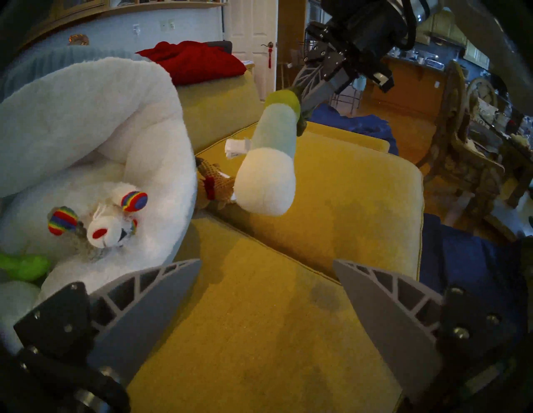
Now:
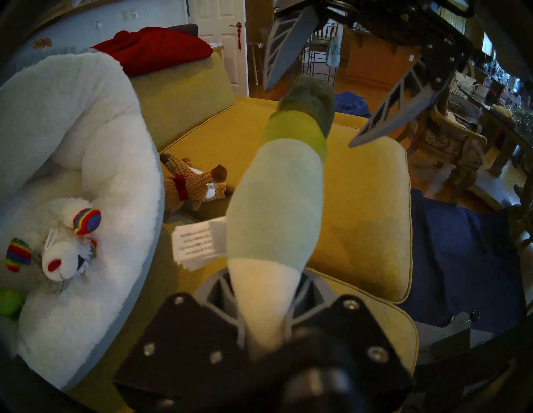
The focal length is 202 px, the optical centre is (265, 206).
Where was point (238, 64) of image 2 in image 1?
[267, 82]
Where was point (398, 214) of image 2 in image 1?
[409, 232]
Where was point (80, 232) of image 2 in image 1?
[127, 208]
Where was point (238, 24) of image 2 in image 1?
[270, 44]
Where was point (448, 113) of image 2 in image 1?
[468, 141]
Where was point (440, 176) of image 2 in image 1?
[459, 204]
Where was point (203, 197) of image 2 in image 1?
[228, 199]
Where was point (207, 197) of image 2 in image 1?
[231, 198]
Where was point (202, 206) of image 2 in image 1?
[226, 207]
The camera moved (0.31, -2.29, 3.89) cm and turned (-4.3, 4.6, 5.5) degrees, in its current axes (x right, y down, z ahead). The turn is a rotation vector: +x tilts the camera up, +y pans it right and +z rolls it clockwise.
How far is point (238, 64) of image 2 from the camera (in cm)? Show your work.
Match in image 1: (267, 82)
Lens distortion: too large to triangulate
Depth by eye ≈ 222.8 cm
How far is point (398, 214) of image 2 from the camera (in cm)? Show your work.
Match in image 1: (409, 232)
Lens distortion: too large to triangulate
Depth by eye ≈ 43.0 cm
